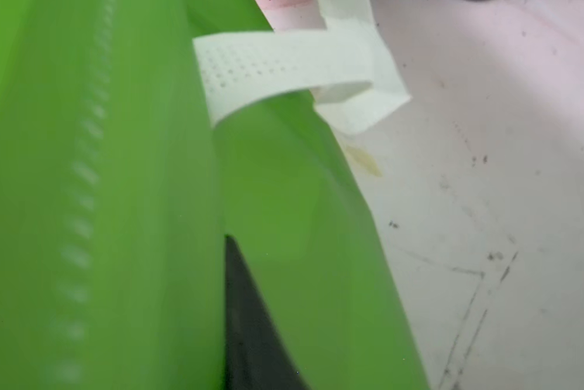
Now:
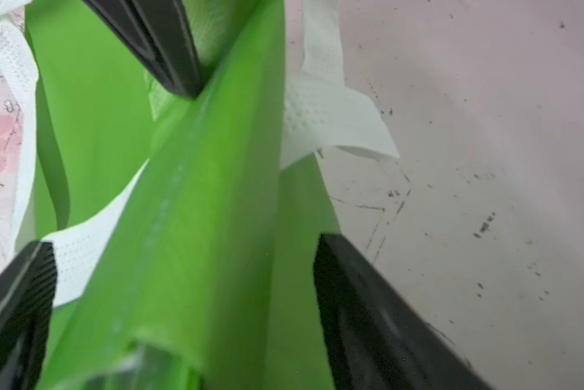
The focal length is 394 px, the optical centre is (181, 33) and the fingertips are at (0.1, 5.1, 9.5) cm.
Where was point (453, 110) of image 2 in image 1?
[569, 159]
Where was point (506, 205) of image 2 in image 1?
out of view
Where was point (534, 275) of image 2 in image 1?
out of view
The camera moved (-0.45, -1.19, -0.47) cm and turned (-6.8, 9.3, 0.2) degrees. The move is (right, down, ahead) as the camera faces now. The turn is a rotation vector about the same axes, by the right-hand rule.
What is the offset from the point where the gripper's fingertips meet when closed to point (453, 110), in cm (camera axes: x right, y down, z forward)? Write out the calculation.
Match in image 1: (569, 159)
Lens distortion: small, but non-square pixels can throw off triangulation
Depth by eye ≈ 28.2 cm
Right of the camera ≈ 19.6 cm
Down from the camera ≈ 5.1 cm
From the fingertips = (right, down, depth) − fingertips = (19.6, 5.1, 28.2) − (0.1, 5.1, 9.5) = (19.5, 0.0, 18.7) cm
Between the fingers? no
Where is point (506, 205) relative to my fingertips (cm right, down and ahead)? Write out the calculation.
Match in image 1: out of view, so can't triangulate
Depth by eye ≈ 23.8 cm
Right of the camera ≈ 19.7 cm
Down from the camera ≈ 9.7 cm
From the fingertips = (right, down, depth) − fingertips = (19.7, 9.7, 23.8) − (0.1, 5.1, 9.5) = (19.6, 4.6, 14.3) cm
Between the fingers? no
